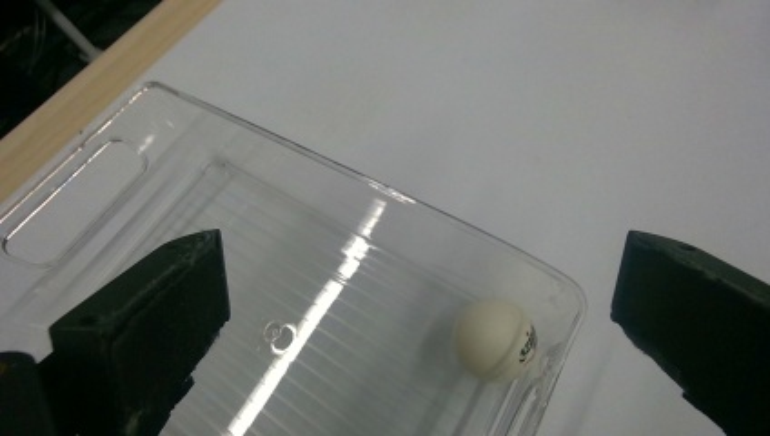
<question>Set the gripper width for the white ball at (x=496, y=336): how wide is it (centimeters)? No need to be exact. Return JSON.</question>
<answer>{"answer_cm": 4}</answer>
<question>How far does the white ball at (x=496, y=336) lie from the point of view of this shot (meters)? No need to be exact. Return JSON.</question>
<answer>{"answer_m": 0.18}</answer>
